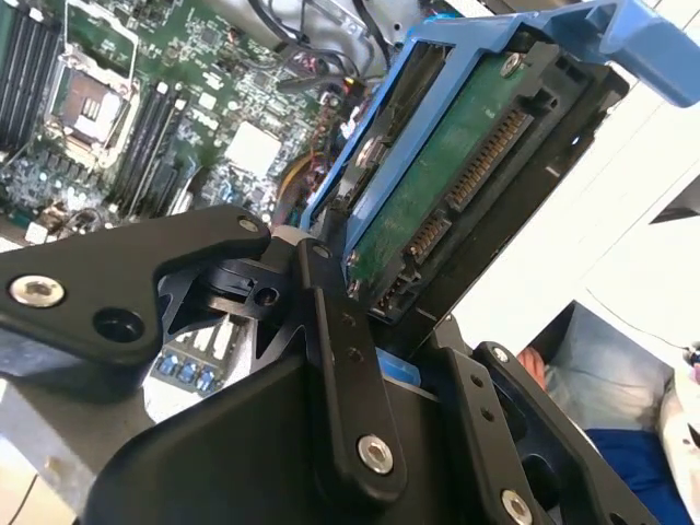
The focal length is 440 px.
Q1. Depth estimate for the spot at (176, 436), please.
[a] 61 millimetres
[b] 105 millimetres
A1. [a]

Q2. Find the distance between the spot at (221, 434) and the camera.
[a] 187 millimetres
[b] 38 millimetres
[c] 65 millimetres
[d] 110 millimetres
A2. [c]

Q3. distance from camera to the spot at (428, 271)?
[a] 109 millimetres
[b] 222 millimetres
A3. [a]

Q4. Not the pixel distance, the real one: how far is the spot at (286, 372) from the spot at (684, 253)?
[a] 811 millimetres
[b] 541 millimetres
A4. [a]

